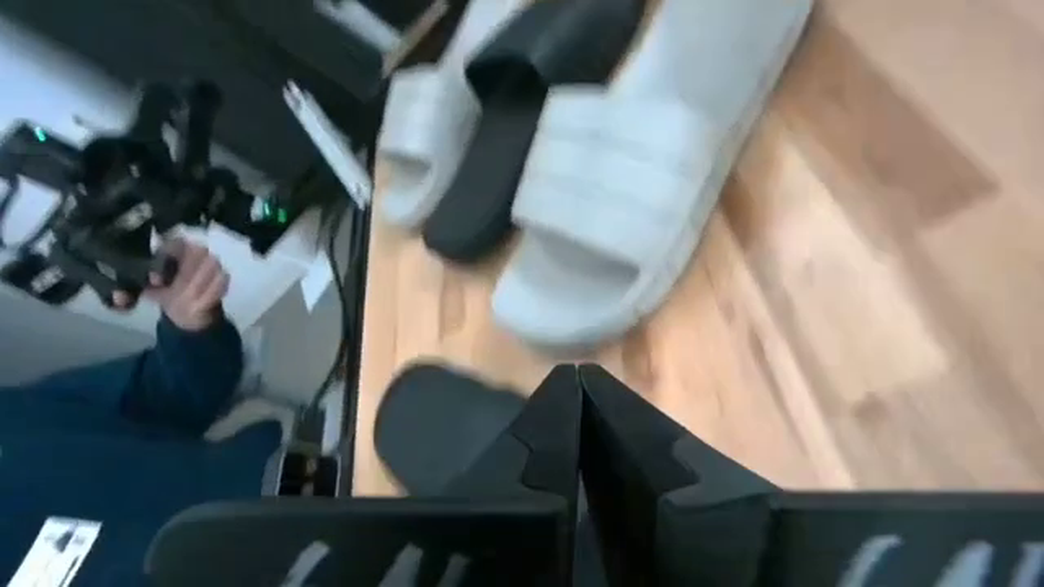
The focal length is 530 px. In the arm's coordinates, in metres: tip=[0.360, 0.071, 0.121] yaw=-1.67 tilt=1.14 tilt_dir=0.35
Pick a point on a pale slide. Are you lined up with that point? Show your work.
Pale slide: at (640, 141)
Going straight down, the gripper lands at: (810, 497)
Offset right in the image ≈ -0.010 m
Offset up in the image ≈ 0.141 m
Image right, in the arm's axes = (cos(yaw), sin(yaw)) = (cos(-1.67), sin(-1.67)) = (-0.099, -0.995)
Image up, in the arm's axes = (-sin(yaw), cos(yaw)) = (0.995, -0.099)
Move = offset right × image right + offset up × image up = -0.010 × (-0.099, -0.995) + 0.141 × (0.995, -0.099) = (0.141, -0.004) m
Goal = tip + move = (0.360, 0.071) + (0.141, -0.004) = (0.501, 0.067) m
Length of the move = √(0.141² + (-0.004)²) = 0.141 m
Lined up (within 0.02 m)? 0.141 ≥ 0.02, so no
